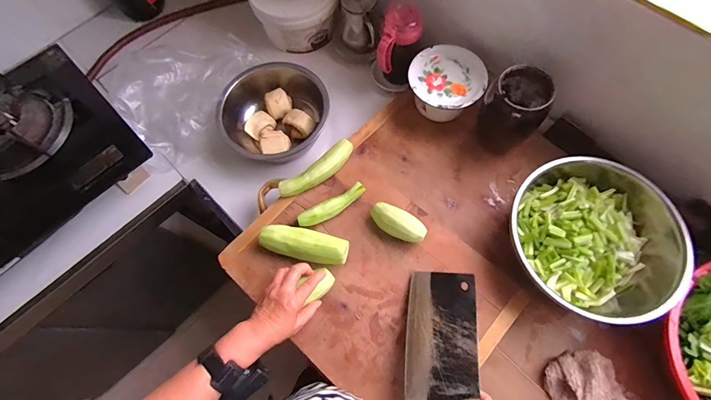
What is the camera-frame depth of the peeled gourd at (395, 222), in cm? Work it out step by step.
Opposite edges: (371, 208), (424, 238)
True size parallel to the image plane: about 10.4 cm
Apparent size = sqrt((424 - 371)^2 + (238 - 208)^2) = 61 px
Focal length: about 340 px
Depth = focal length * true size / apparent size = 340 * 10.4 / 61 = 58.0 cm
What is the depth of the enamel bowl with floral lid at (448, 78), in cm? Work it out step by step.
Opposite edges: (408, 83), (488, 83)
True size parallel to the image plane: about 16.2 cm
Apparent size = 488 - 408 = 80 px
Depth = focal length * true size / apparent size = 340 * 16.2 / 80 = 68.8 cm
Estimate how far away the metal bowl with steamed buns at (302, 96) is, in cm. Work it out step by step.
Opposite edges: (216, 112), (329, 112)
True size parallel to the image plane: about 24.4 cm
Apparent size = 329 - 216 = 113 px
Depth = focal length * true size / apparent size = 340 * 24.4 / 113 = 73.4 cm
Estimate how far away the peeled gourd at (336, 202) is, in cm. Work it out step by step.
Opposite edges: (298, 225), (365, 188)
True size parallel to the image plane: about 13.7 cm
Apparent size = sqrt((365 - 298)^2 + (225 - 188)^2) = 77 px
Depth = focal length * true size / apparent size = 340 * 13.7 / 77 = 60.5 cm
